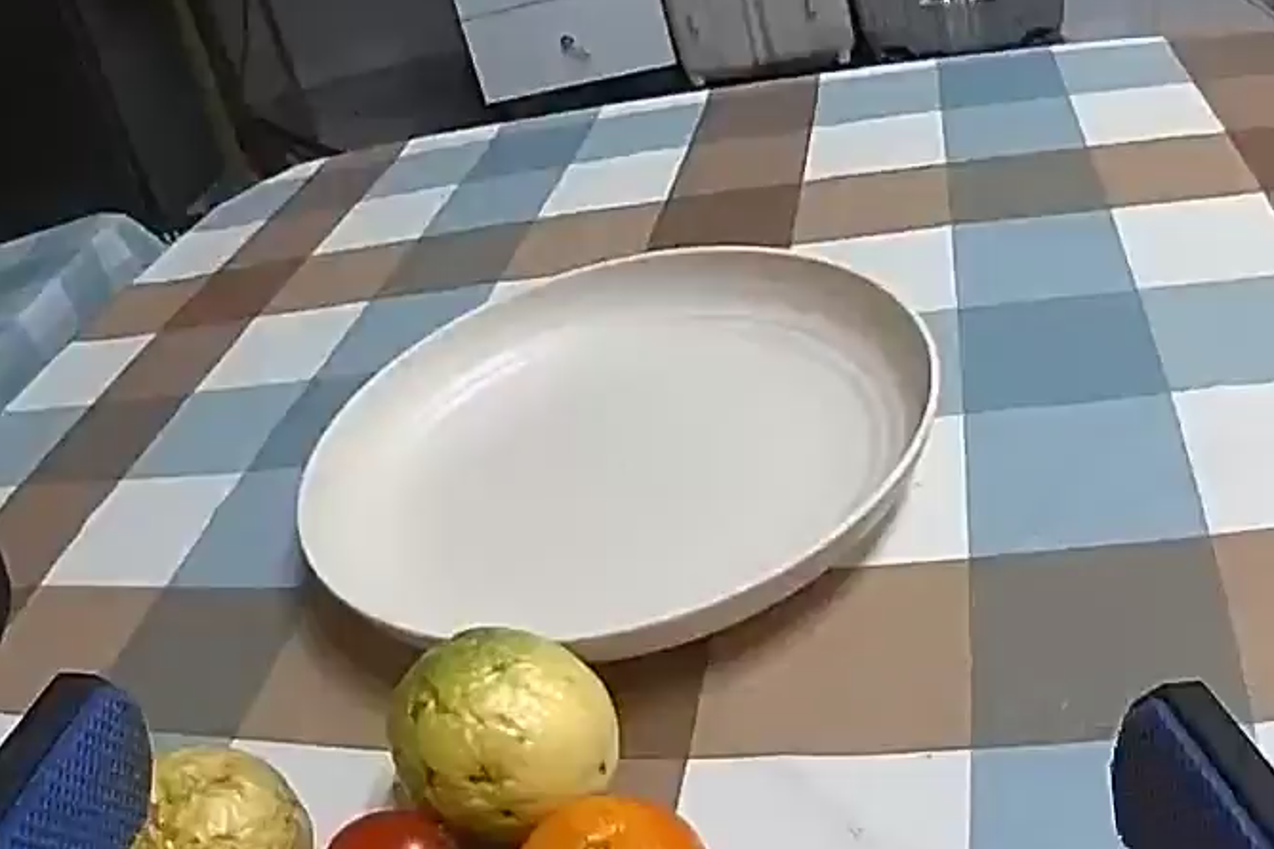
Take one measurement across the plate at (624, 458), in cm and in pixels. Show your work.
Actual span ≈ 19.4 cm
Edges: (308, 563), (934, 355)
Span in the image = √((934 − 308)² + (563 − 355)²) = 660 px
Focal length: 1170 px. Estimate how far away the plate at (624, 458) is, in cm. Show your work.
Distance from the camera = focal length × actual span ÷ span in the image = 1170 × 19.4 ÷ 660 = 34.4 cm
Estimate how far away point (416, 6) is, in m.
2.457
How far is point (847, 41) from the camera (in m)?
1.942
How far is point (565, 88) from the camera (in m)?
2.082
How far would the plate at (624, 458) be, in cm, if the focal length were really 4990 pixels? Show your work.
Distance from the camera = focal length × actual span ÷ span in the image = 4990 × 19.4 ÷ 660 = 146.7 cm
